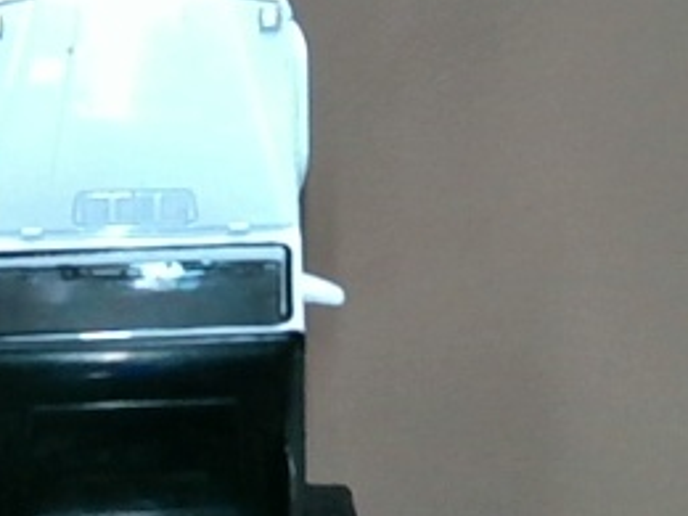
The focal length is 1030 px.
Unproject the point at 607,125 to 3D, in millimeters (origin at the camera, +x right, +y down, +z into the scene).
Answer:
(52, -27, 211)

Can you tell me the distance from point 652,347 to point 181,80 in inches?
4.98

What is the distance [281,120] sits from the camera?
14.0cm

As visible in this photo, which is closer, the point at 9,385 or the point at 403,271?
the point at 9,385

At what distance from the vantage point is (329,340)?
0.20 meters

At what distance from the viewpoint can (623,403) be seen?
0.22 meters

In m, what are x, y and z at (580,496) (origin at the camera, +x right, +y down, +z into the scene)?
(0.047, 0.048, 0.222)

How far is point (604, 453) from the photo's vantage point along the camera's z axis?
0.729 ft

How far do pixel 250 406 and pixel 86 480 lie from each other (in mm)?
22

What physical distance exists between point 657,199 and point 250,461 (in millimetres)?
120

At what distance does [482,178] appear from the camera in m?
0.21

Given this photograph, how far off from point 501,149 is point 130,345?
0.341 feet

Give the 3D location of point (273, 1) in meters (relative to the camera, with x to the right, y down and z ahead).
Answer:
(-0.010, -0.036, 0.143)

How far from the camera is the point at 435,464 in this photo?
0.21 metres

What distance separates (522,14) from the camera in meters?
0.20

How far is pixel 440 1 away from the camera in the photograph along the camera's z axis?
0.650 ft

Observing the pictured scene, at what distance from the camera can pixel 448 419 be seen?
8.36 inches

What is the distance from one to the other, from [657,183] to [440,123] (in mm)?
47

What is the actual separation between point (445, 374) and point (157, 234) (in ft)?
0.31

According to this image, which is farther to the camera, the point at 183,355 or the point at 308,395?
the point at 308,395
